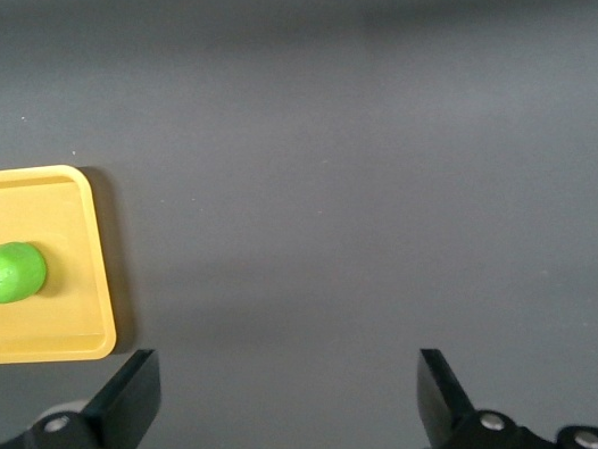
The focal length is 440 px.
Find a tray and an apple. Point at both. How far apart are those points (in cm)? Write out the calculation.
Tray: pixel (79, 265), depth: about 60.1 cm
Apple: pixel (9, 273), depth: about 54.3 cm
Gap in the image plane: about 5.7 cm
Depth gap = 60.1 - 54.3 = 5.8 cm
Straight-line distance = sqrt(gap in the image plane^2 + depth gap^2) = sqrt(5.7^2 + 5.8^2) = 8.1 cm
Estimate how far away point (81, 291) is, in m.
0.607
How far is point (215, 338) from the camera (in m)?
0.600
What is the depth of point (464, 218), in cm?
54.5
